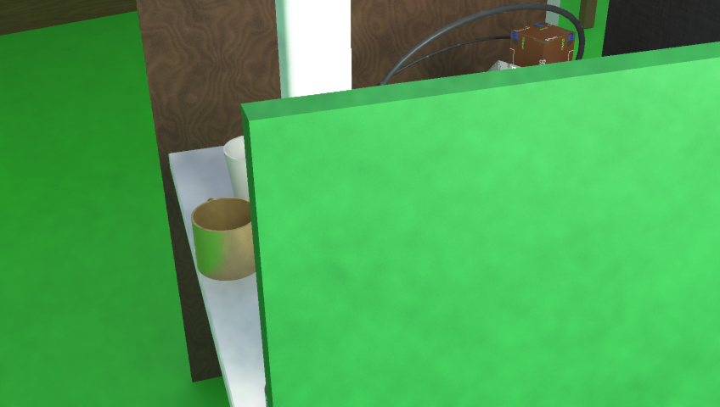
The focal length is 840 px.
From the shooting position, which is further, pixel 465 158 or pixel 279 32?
pixel 279 32

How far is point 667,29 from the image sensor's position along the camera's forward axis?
139.9 cm

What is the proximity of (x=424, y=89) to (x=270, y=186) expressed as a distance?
8.6cm

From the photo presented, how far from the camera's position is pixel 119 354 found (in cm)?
194.7

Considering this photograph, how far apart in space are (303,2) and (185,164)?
79.3 cm

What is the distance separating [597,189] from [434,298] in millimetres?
104

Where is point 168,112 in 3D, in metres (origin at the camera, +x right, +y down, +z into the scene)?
(-0.351, -0.167, 1.546)

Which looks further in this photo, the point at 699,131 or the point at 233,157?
the point at 233,157

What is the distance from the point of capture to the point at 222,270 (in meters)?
1.090

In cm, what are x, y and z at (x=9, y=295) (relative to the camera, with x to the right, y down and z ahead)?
(-89.3, 23.5, 215.2)

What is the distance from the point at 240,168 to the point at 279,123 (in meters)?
0.795

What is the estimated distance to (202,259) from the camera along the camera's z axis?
3.595ft

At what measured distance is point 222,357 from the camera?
0.968 meters

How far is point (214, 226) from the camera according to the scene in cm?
114.9

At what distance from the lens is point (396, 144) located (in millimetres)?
399

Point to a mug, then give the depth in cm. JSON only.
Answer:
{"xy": [223, 246], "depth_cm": 107.2}

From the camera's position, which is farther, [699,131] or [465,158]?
[699,131]

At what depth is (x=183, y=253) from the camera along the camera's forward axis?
5.573ft
